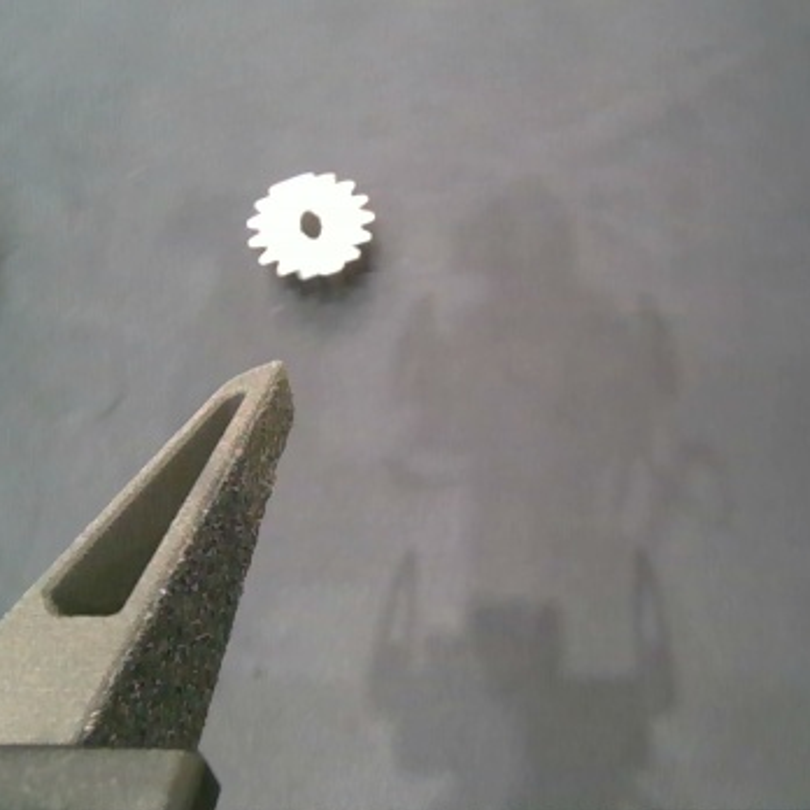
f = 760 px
Input: The smaller gear @ <308, 222> width?
Output: About 5.2 centimetres
